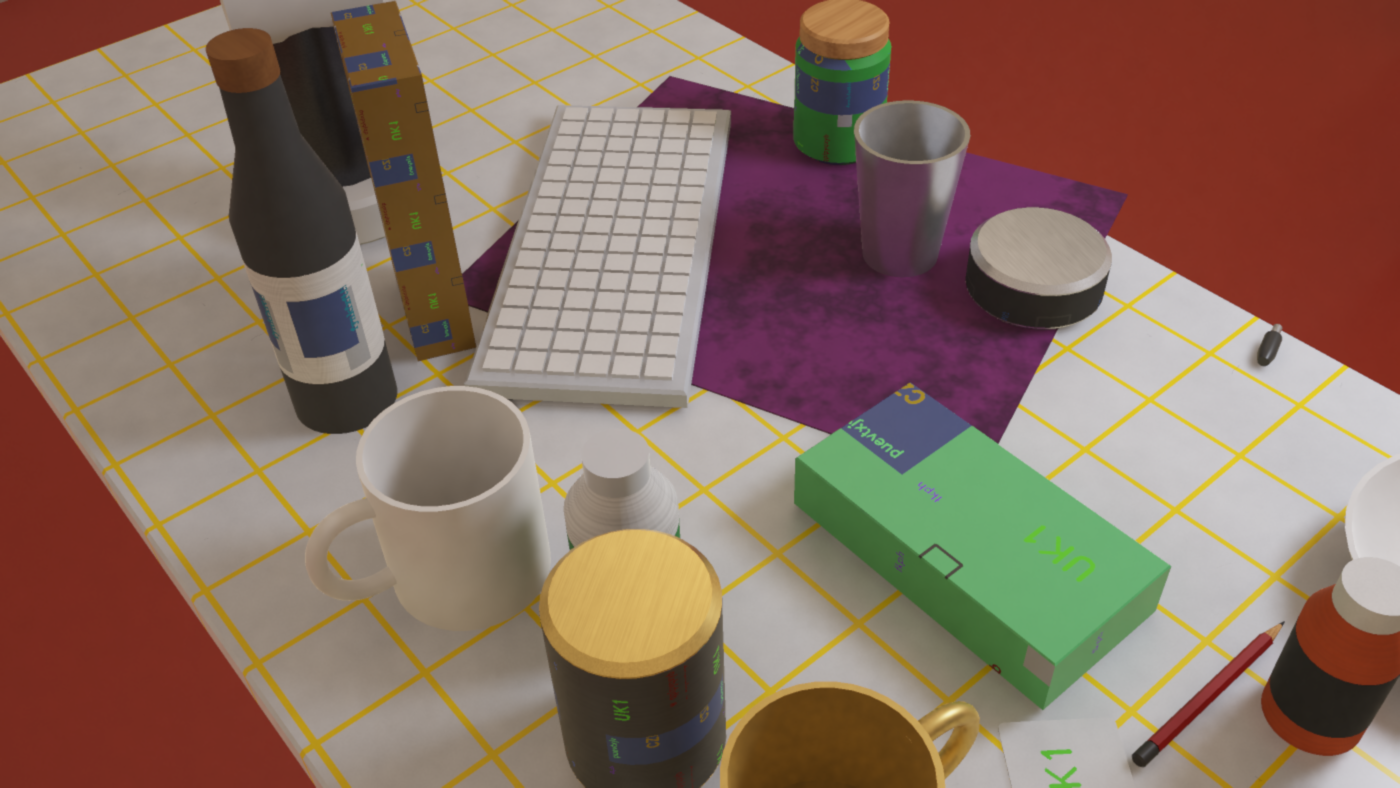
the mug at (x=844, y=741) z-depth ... 55.3cm
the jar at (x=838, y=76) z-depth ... 86.8cm
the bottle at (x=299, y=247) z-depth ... 65.6cm
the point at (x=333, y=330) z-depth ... 69.7cm
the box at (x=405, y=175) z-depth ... 70.1cm
